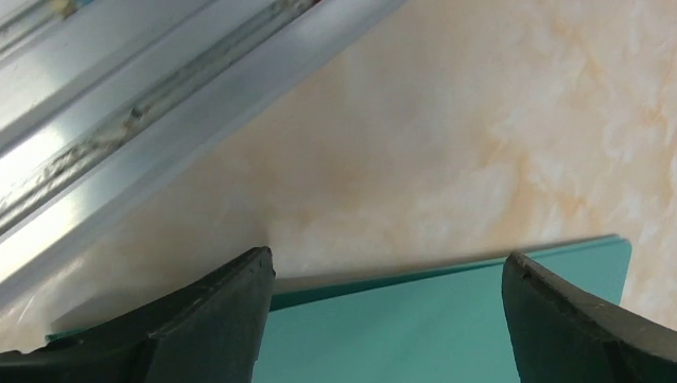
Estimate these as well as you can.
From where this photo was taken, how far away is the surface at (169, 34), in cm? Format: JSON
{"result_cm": 14.9}
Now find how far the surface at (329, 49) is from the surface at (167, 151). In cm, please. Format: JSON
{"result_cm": 5.8}
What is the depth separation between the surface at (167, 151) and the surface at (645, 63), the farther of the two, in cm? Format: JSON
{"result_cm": 4.3}
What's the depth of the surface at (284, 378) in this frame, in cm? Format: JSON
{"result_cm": 16.6}
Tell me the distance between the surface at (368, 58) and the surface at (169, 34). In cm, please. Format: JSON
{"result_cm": 6.3}
